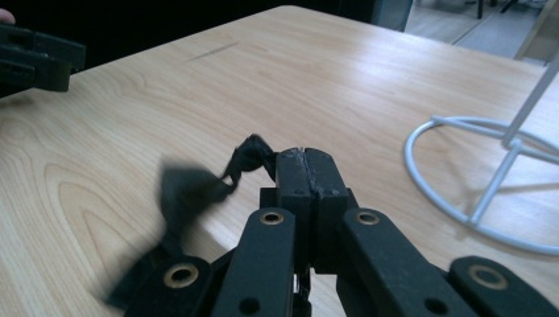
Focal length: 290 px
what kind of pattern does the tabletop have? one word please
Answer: woodgrain
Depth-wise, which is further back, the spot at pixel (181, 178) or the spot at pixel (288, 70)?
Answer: the spot at pixel (288, 70)
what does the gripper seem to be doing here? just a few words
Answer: handling a dark strip of fabric
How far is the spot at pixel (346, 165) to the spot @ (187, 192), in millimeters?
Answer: about 118 mm
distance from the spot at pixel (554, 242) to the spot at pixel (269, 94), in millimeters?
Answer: about 246 mm
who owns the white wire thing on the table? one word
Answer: unknown
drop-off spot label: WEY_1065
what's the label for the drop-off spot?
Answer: the drop-off spot is labelled WEY_1065.
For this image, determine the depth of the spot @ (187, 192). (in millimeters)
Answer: about 201 mm
